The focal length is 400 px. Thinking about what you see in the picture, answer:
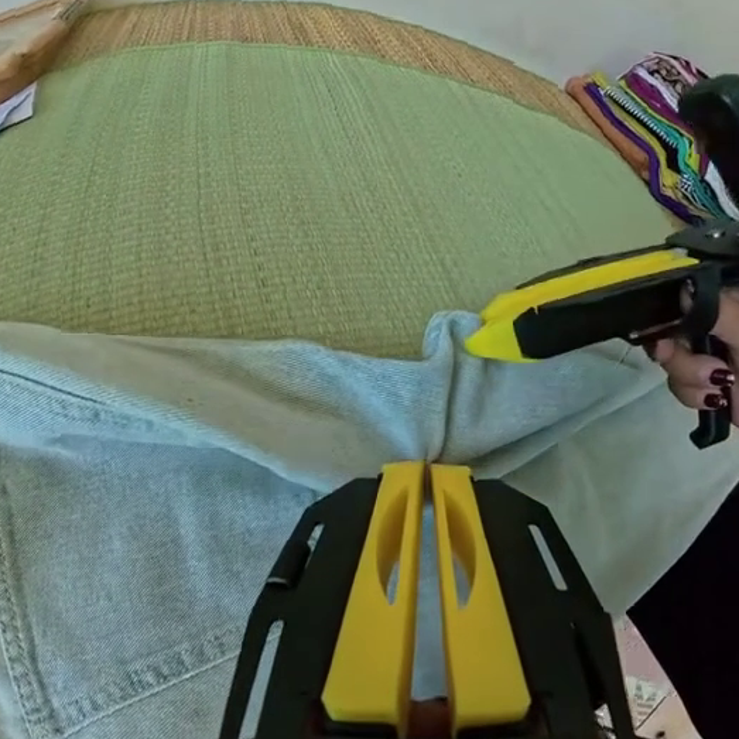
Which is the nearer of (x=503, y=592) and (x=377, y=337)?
(x=503, y=592)

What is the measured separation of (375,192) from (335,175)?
40 mm

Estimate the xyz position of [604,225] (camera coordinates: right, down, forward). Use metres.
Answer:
(0.334, -0.237, 0.525)

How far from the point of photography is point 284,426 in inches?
8.35

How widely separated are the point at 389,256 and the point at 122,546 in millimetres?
276

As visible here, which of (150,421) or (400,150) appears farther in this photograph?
(400,150)

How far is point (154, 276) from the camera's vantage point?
10.16 inches

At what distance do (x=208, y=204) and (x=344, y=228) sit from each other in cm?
11.1

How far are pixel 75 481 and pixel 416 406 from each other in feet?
0.600

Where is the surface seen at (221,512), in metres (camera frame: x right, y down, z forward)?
(-0.076, 0.067, 0.185)

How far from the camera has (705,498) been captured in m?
0.302

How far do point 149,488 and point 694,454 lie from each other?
49.2 cm

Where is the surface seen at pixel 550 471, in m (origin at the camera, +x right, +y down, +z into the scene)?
(0.127, 0.067, 0.253)

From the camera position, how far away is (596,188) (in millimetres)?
589

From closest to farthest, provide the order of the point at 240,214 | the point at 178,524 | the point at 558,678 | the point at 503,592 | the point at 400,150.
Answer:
the point at 558,678, the point at 503,592, the point at 178,524, the point at 240,214, the point at 400,150

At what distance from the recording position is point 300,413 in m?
0.223

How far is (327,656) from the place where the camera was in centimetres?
6.0

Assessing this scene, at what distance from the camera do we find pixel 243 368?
0.727 feet

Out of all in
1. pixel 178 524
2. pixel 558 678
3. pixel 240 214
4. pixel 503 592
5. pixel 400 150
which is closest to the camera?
pixel 558 678

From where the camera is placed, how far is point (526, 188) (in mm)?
478

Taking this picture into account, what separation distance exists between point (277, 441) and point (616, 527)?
259mm

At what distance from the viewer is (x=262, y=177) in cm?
33.5

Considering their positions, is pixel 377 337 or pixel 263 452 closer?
pixel 263 452
